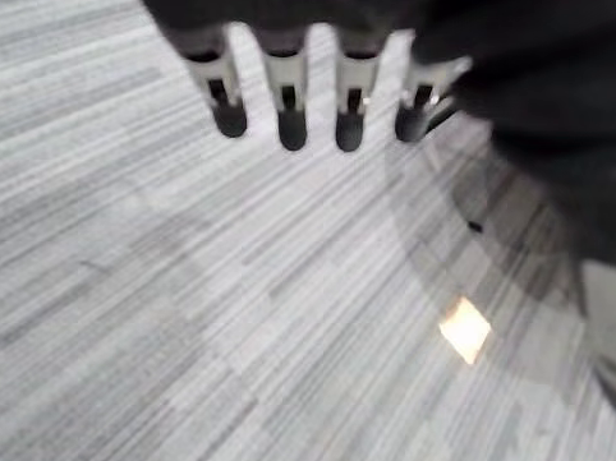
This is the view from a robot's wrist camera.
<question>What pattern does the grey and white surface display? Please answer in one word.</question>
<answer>Stripes</answer>
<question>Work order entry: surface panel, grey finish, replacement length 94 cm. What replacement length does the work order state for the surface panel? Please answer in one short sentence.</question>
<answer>The work order states a replacement length of 94 cm.</answer>
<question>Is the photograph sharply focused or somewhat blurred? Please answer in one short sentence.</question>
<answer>The photograph is somewhat blurred.</answer>
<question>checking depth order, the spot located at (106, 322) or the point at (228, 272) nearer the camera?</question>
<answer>The spot located at (106, 322).</answer>
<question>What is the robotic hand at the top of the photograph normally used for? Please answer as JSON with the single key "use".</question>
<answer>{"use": "grasping and manipulating objects"}</answer>
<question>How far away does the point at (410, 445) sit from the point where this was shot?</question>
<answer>About 64.9 cm.</answer>
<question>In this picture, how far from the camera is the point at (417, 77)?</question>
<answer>About 12.4 cm.</answer>
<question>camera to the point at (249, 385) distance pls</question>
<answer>About 56.5 cm.</answer>
